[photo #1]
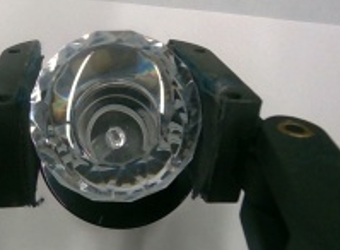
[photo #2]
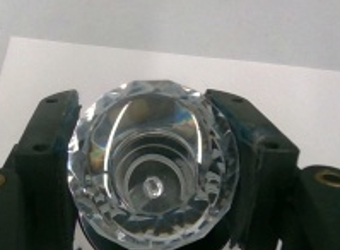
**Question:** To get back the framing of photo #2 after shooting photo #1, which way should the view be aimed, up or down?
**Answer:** up

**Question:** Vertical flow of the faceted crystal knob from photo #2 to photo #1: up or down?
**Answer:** up

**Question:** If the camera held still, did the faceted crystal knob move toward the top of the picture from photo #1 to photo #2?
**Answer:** no

